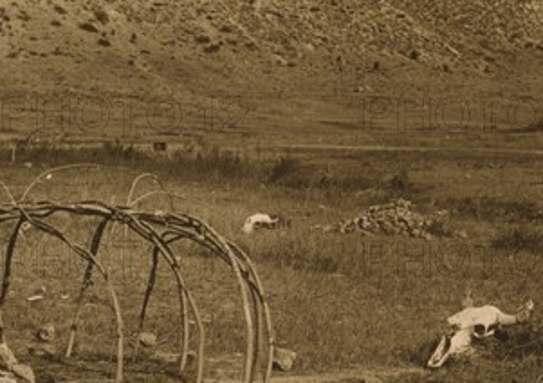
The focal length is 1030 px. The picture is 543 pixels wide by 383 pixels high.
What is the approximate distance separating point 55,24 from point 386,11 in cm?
2445

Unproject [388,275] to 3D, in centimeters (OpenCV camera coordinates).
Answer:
(210, 151, 1878)

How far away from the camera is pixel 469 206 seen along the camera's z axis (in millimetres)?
27200

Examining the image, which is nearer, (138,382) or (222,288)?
(138,382)

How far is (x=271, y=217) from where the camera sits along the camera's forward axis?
2434 cm

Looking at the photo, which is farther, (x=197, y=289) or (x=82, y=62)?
(x=82, y=62)

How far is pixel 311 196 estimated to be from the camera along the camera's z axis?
28.9m

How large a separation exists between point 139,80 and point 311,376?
43611mm

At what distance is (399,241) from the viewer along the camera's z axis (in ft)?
73.2

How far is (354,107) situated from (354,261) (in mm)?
35528

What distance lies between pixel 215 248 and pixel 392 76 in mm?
52570

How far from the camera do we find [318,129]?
154 feet

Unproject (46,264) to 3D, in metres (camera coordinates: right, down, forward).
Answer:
(-4.15, 1.35, 18.66)

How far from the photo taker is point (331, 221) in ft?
82.8

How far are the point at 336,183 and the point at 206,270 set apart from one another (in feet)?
42.8

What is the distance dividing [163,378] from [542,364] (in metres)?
4.74

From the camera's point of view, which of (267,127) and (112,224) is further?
(267,127)

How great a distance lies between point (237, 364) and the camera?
13.1 m

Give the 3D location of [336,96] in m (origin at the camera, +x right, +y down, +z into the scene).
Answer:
(3.56, -5.23, 57.27)

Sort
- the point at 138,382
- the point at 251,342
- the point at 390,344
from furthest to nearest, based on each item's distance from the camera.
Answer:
the point at 390,344 → the point at 138,382 → the point at 251,342

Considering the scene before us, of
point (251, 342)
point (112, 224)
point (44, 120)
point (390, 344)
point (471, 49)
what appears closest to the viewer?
point (251, 342)

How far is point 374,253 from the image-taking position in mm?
20697

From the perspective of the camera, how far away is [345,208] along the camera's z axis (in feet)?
89.9
